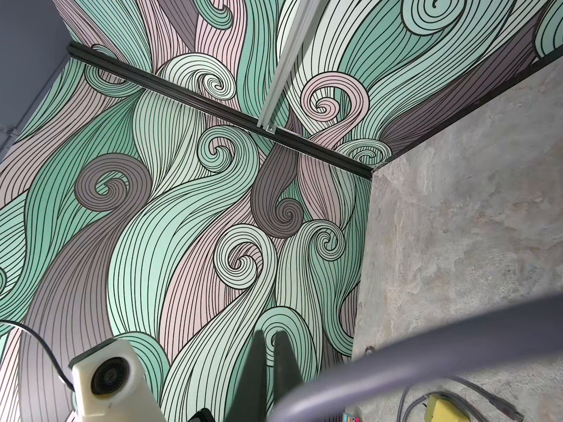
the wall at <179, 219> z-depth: 23.4 inches
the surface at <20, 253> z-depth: 18.7 inches
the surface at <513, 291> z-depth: 13.8 inches
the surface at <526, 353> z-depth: 1.4 inches
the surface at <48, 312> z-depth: 18.5 inches
